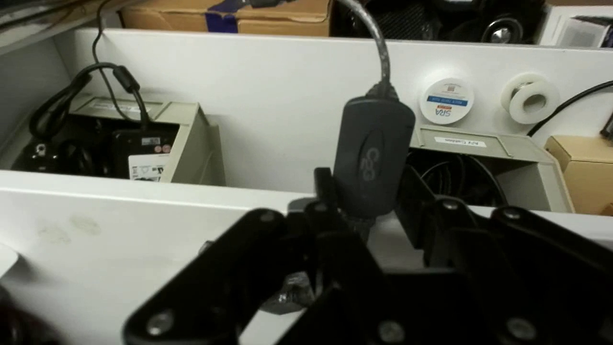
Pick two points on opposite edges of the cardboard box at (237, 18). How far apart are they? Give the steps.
True size ~ 32.6 cm
Edge pixels: (123, 18), (329, 18)
Apparent size = 329 - 123 = 206 px
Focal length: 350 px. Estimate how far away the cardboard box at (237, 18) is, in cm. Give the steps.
Distance = focal length * true size / apparent size = 350 * 32.6 / 206 = 55.4 cm
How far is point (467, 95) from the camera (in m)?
0.454
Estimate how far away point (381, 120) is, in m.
0.147
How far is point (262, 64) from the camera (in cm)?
48.8
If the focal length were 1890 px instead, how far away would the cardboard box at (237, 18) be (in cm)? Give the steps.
Distance = focal length * true size / apparent size = 1890 * 32.6 / 206 = 299.1 cm
